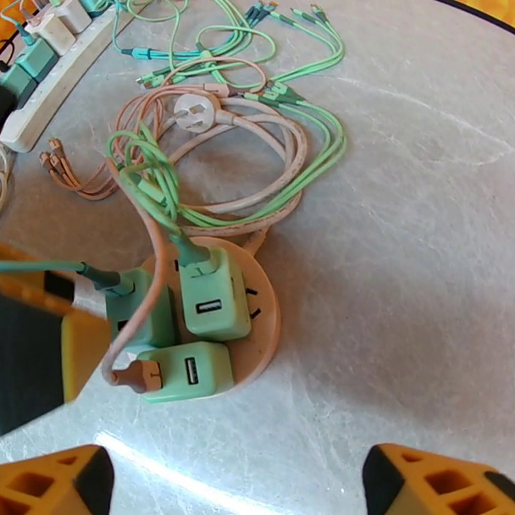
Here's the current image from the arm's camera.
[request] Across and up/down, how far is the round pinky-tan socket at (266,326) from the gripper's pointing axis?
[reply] Right: 1.4 cm, down: 3.1 cm
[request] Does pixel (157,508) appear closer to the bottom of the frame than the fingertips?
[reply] Yes
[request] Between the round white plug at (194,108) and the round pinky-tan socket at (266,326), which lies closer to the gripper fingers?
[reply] Nearer: the round pinky-tan socket
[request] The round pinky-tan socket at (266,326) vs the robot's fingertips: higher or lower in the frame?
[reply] Higher
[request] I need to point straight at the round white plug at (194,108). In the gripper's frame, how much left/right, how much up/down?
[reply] Left: 3.9 cm, up: 8.4 cm
